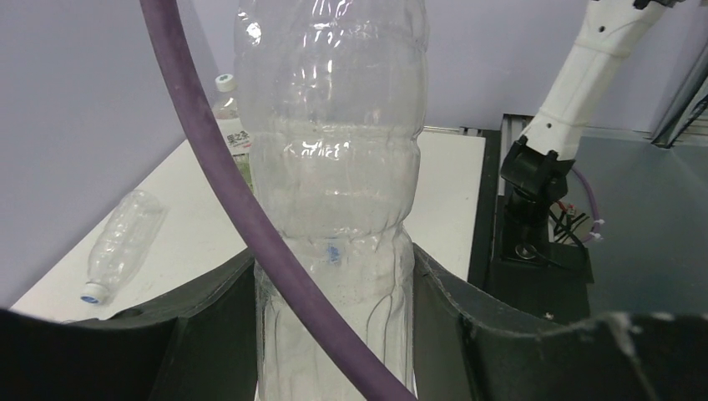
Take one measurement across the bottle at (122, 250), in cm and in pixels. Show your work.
True size ≈ 8.0 cm
Edges: (99, 237), (142, 262)
Apparent size = √((142 − 99)² + (262 − 237)²) = 50 px
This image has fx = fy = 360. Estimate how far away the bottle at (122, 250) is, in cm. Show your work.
Depth = focal length × true size ÷ apparent size = 360 × 8.0 ÷ 50 = 57.6 cm
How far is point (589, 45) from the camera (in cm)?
40.5
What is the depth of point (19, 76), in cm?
55.2
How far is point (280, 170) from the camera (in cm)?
10.0
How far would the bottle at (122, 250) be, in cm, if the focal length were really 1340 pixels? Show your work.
Depth = focal length × true size ÷ apparent size = 1340 × 8.0 ÷ 50 = 214.4 cm
